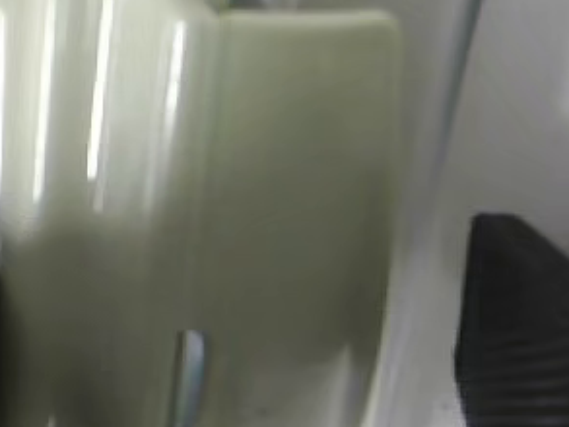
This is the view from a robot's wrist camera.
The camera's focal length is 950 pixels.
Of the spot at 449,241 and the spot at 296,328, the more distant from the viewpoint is the spot at 449,241.
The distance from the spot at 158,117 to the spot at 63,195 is 16 millimetres.
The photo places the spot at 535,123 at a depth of 130 millimetres.
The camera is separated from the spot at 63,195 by 102 millimetres.
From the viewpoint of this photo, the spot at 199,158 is 95 millimetres away.
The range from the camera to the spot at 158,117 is 94 millimetres.
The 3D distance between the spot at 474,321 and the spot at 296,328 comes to 22 millimetres.
